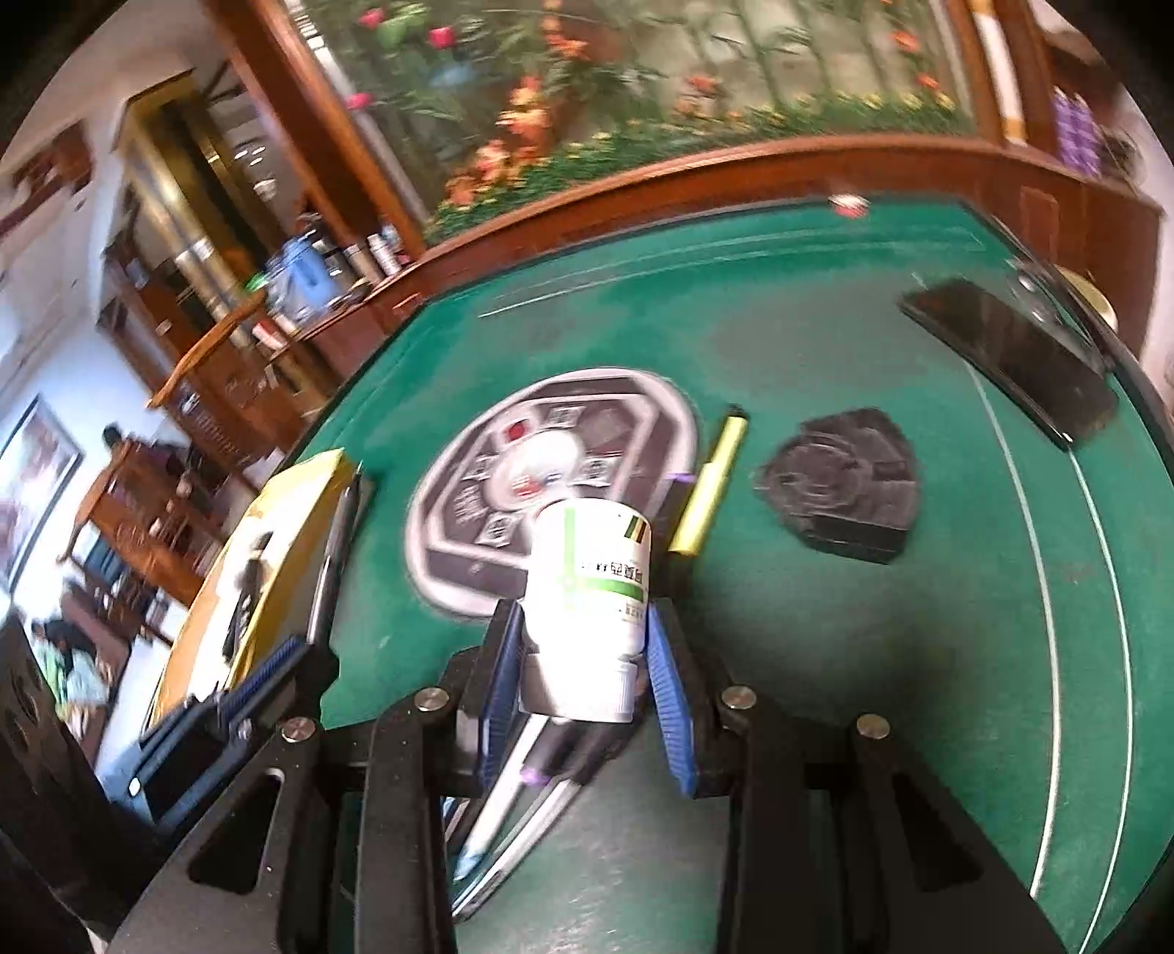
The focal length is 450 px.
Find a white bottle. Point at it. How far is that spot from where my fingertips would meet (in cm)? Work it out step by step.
Where the fingertips would meet: pixel (588, 618), depth ≈ 12.9 cm
White bottle: pixel (588, 588), depth ≈ 10.8 cm
Ahead = object depth − fingertip depth = 10.8 − 12.9 = -2.1 cm
Right of the fingertips ≈ 0.0 cm
Down from the fingertips ≈ -1.4 cm
Total distance = √(ahead² + right² + down²) = √((-2.1)² + 0.0² + (-1.4)²) = 2.5 cm
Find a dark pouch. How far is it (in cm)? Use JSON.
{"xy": [844, 484], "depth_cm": 14.8}
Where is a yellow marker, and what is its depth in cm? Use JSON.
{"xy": [709, 492], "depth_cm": 19.8}
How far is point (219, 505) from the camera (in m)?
2.990
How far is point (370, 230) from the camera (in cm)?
129.9
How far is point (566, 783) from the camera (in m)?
0.139
